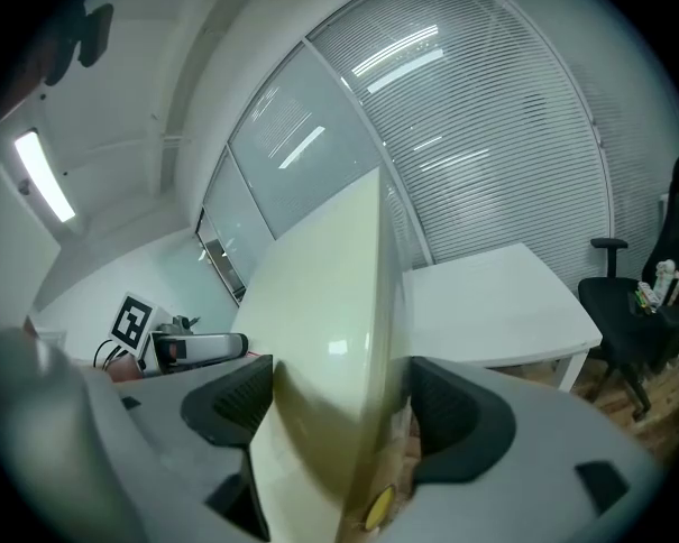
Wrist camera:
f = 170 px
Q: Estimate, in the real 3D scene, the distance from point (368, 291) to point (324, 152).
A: 100.9 cm.
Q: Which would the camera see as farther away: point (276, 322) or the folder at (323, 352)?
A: Point (276, 322).
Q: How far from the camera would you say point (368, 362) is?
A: 7.4 cm.
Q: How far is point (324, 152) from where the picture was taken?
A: 83.1 cm.
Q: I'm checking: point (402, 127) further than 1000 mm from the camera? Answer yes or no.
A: No.
